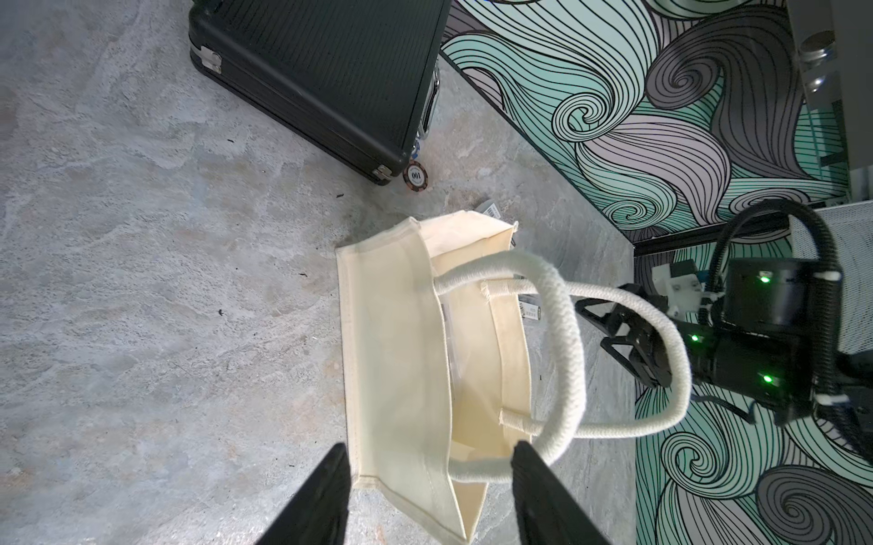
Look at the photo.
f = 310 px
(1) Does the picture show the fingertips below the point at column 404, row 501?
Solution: no
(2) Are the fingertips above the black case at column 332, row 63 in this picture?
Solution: no
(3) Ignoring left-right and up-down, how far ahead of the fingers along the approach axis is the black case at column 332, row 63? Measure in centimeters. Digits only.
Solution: 30
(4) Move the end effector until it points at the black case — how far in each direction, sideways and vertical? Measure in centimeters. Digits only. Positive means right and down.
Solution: -10, -13
